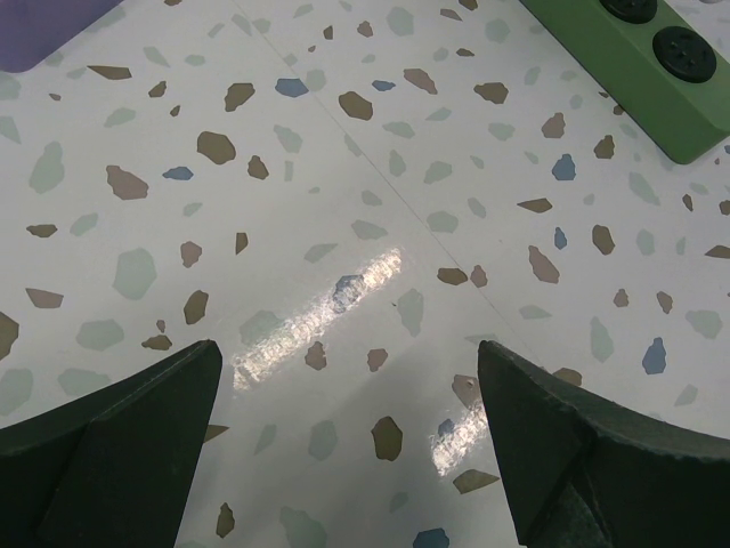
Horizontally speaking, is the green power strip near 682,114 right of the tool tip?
Yes
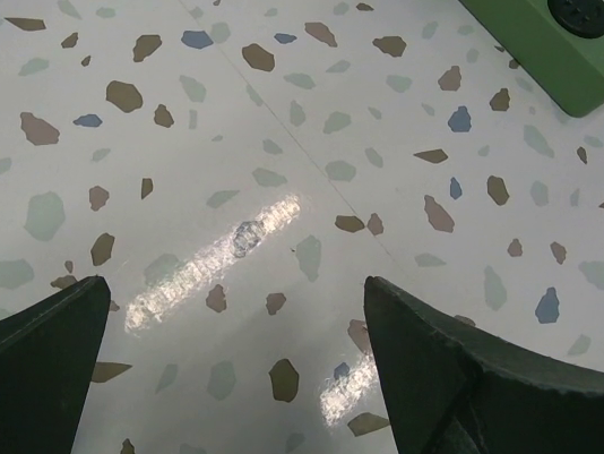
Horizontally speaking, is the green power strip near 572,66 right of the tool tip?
Yes
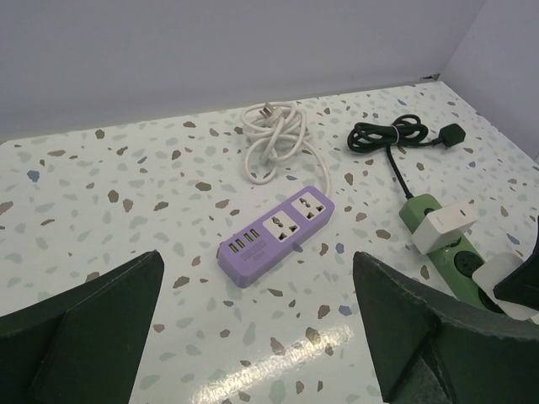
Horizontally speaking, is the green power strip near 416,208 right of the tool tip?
Yes
